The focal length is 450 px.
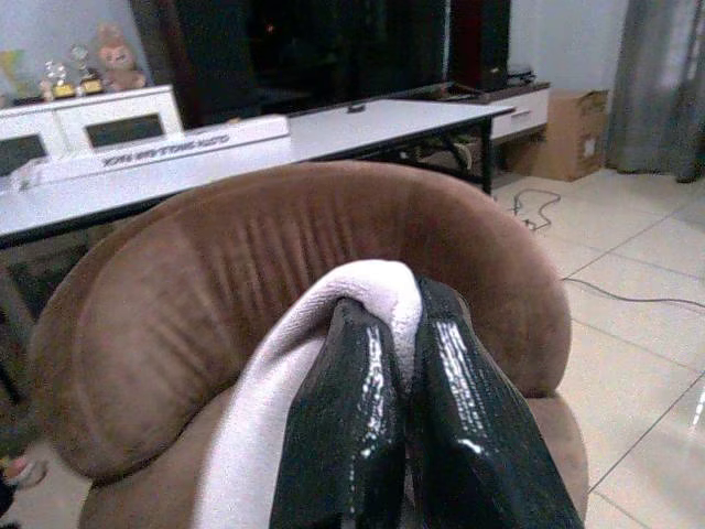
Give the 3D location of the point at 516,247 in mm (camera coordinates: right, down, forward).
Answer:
(265, -27, 731)

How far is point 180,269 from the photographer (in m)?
0.806

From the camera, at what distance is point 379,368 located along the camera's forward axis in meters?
0.066

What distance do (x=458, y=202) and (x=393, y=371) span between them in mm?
780

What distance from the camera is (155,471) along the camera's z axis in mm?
703

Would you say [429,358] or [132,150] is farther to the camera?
[132,150]

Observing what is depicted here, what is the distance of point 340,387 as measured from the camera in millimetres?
64

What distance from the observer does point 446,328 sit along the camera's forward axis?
0.072 meters

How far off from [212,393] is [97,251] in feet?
1.062

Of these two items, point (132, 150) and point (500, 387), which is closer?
point (500, 387)

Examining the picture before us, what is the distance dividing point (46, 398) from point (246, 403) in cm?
68.0

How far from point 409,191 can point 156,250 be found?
0.474 m

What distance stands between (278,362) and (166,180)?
1034mm

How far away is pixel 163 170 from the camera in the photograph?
1119 millimetres

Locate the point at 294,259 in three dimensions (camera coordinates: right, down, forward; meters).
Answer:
(-0.112, -0.008, 0.867)

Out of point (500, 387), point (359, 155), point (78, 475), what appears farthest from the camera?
point (359, 155)

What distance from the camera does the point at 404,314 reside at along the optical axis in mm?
77

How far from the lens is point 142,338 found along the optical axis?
2.394 ft

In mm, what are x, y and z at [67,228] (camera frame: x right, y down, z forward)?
(-540, -67, 854)

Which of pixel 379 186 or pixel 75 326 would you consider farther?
pixel 379 186

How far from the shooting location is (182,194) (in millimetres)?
890

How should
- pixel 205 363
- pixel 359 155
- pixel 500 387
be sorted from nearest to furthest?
pixel 500 387, pixel 205 363, pixel 359 155

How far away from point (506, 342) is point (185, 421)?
1.828 feet
